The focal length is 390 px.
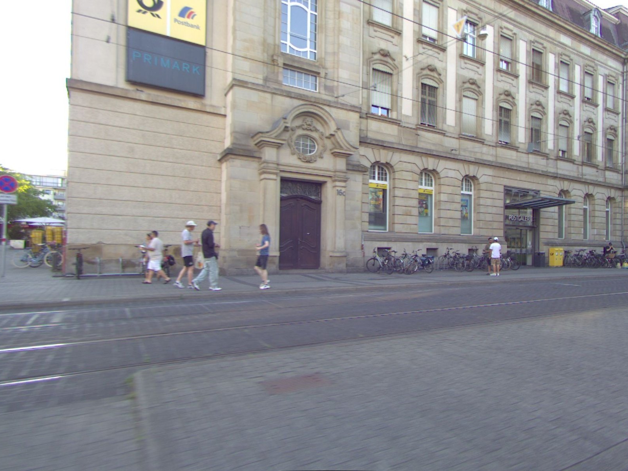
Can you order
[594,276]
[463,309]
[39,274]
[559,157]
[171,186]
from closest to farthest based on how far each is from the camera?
[463,309]
[39,274]
[171,186]
[594,276]
[559,157]

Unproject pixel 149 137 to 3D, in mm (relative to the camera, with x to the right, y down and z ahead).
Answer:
(-6546, -3737, 15797)

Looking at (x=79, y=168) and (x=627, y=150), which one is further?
(x=627, y=150)

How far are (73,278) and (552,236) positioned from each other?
1134 inches

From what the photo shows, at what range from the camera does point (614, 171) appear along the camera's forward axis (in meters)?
31.6

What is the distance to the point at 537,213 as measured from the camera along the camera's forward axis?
86.9 feet

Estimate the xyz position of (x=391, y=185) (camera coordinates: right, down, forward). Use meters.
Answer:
(4.21, -2.56, 20.68)

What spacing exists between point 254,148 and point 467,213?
14.6m

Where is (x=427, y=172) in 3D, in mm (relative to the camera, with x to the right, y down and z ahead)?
(6653, -3523, 22328)

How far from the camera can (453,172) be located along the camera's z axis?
22.7 metres

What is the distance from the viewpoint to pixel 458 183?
22.8m

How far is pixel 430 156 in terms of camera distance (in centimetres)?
2168

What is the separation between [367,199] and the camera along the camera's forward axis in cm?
2028

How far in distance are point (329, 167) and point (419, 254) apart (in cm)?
609

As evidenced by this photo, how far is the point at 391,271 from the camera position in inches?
686

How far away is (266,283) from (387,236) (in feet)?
34.8

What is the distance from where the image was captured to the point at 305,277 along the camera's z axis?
14.5 m

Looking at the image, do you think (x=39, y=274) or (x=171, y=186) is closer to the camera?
(x=39, y=274)

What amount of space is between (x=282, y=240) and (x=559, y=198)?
60.0ft

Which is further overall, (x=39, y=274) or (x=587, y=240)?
(x=587, y=240)

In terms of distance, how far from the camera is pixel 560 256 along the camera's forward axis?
2710 cm

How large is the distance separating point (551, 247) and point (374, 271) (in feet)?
52.8

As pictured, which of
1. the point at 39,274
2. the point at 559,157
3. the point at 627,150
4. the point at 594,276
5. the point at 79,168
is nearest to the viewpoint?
the point at 39,274
